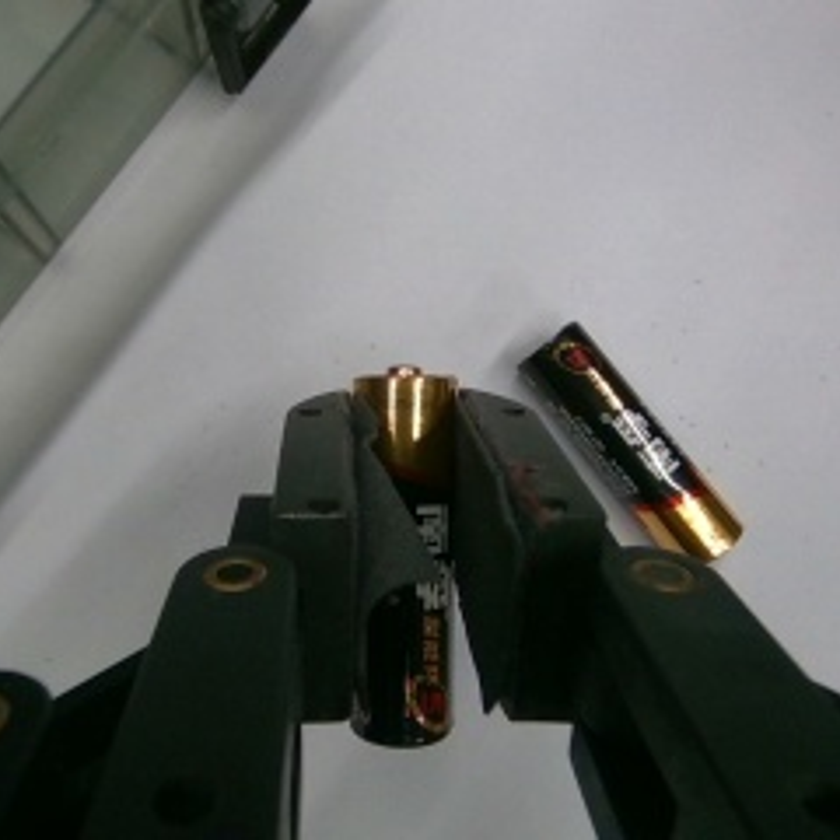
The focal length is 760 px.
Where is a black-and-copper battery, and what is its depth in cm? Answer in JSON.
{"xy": [691, 523], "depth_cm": 13.4}
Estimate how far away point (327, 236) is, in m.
0.15
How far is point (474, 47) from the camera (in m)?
0.16
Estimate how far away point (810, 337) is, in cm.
15.5
